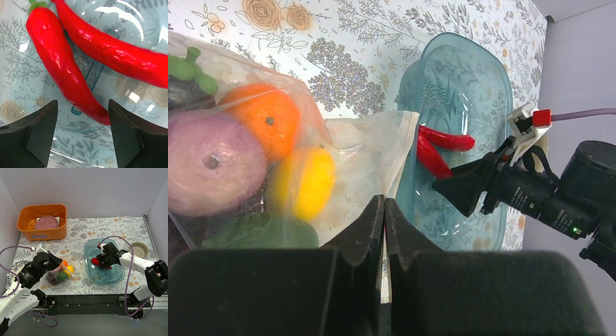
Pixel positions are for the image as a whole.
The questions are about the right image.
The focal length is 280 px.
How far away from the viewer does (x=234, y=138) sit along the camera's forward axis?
0.212 metres

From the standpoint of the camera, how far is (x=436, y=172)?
44.2 cm

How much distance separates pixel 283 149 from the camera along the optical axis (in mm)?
255

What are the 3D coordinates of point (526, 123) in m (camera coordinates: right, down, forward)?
(0.170, -0.057, 0.331)

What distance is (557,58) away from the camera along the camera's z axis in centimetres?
79.2

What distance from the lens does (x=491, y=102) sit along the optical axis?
602 millimetres

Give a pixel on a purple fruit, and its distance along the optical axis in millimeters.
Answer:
[210, 165], 196 millimeters

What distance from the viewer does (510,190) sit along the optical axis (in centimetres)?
34.8

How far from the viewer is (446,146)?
1.498 feet

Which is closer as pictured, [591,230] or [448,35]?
[591,230]

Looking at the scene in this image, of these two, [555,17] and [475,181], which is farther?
[555,17]

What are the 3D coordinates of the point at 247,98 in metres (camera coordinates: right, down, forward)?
(-0.122, -0.063, 0.239)

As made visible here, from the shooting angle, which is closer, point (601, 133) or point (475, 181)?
point (475, 181)

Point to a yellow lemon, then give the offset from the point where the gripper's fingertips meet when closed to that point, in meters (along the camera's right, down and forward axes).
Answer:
(304,182), offset (-0.078, -0.007, 0.119)

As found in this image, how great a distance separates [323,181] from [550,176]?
0.893 feet

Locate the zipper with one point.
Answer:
(404, 143)

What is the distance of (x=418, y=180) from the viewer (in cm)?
46.3

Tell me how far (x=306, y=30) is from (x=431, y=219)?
35.0 centimetres

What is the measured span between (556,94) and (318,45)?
72.4 centimetres

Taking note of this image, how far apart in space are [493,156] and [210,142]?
1.006ft
